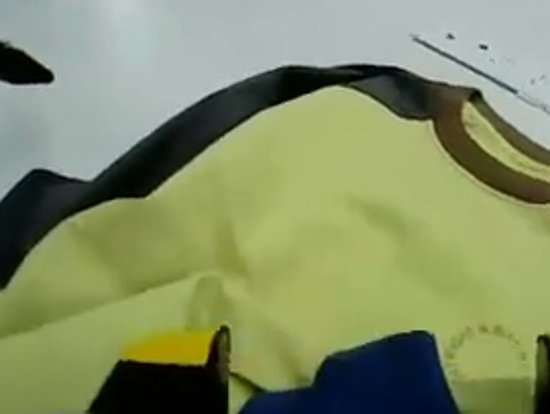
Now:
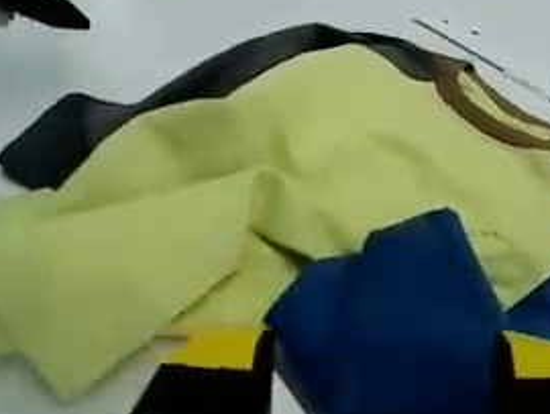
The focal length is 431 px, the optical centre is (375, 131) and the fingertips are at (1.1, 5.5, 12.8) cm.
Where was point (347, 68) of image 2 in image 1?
[326, 115]
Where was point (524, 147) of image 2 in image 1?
[540, 203]
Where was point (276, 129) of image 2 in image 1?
[222, 221]
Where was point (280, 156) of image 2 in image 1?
[227, 254]
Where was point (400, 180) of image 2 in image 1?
[380, 265]
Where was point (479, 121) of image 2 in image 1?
[485, 170]
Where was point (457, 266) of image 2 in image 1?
[426, 406]
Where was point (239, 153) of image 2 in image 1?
[179, 256]
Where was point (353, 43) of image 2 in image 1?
[334, 84]
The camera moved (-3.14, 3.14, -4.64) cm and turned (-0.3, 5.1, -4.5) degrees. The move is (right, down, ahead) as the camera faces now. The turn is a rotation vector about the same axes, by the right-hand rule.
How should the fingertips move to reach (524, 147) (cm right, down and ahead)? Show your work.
In image 1: (540, 203)
Lens distortion: large, but it mostly cancels out here
Corrected for the turn = (540, 203) rotated by (0.3, -5.1, 4.5) degrees = (491, 210)
Parallax in y = 210 - 147 = 63 px
Pixels from centre = 210 - 131 = 79 px
Depth = (focal length * move down - pixels from centre * move ahead) / parallax = (431 * 3.14 - 79 * (-4.64)) / 63 = (1353.34 - (-366.56)) / 63 = 1719.9 / 63 = 27.3 cm
Right of the camera: about 9.9 cm
Down from the camera: about 1.1 cm
Offset = (right, down, depth) - fingertips = (9.9, 1.1, 27.3) - (1.1, 5.5, 12.8) = (8.8, -4.4, 14.5) cm
Between the fingers? no
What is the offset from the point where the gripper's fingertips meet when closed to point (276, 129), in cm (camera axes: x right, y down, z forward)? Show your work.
In image 1: (222, 221)
Lens distortion: small
Corrected for the turn = (222, 221) rotated by (0.3, -5.1, 4.5) degrees = (171, 208)
Parallax in x = 171 - 276 = -105 px
Pixels from centre = 171 - 375 = -204 px
Depth = (focal length * move right - pixels from centre * move ahead) / parallax = (431 * (-3.14) - (-204) * (-4.64)) / (-105) = (-1353.34 - 946.56) / (-105) = -2299.9 / (-105) = 21.9 cm
Right of the camera = (x - centre x) * depth / focal length = (276 - 375) * 21.9 / 431 = -5.0 cm
Down from the camera = (y - centre y) * depth / focal length = (129 - 131) * 21.9 / 431 = -0.1 cm
Offset = (right, down, depth) - fingertips = (-5.0, -0.1, 21.9) - (1.1, 5.5, 12.8) = (-6.1, -5.6, 9.1) cm
Between the fingers? no
